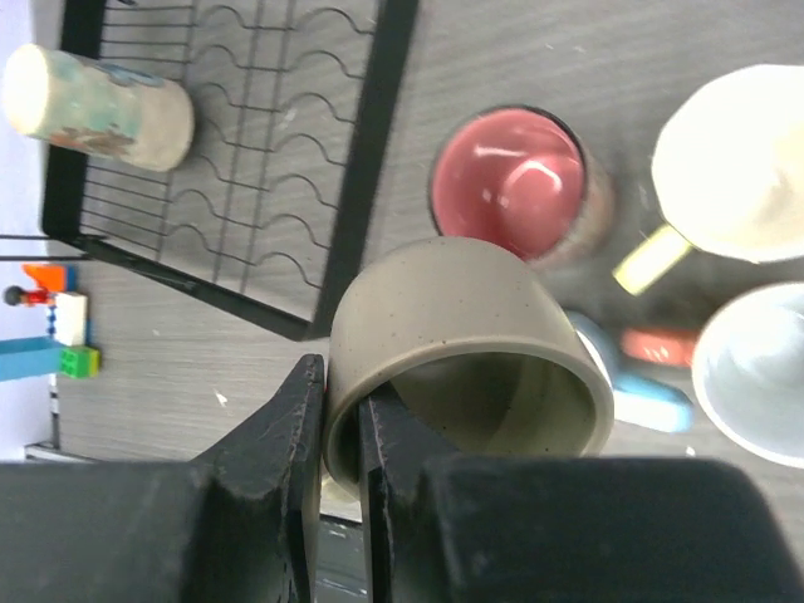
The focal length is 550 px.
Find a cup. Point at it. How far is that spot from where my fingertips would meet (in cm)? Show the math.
Where the fingertips would meet: pixel (340, 374), depth ≈ 14.9 cm
Cup: pixel (770, 166), depth ≈ 24.4 cm
Forward = object depth - fingertip depth = 24.4 - 14.9 = 9.5 cm
Right of the fingertips ≈ 19.3 cm
Down from the fingertips ≈ -8.2 cm
Straight-line distance = √(forward² + right² + down²) = √(9.5² + 19.3² + (-8.2)²) = 23.0 cm
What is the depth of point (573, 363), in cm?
10.9
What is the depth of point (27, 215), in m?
0.790
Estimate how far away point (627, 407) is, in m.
0.278
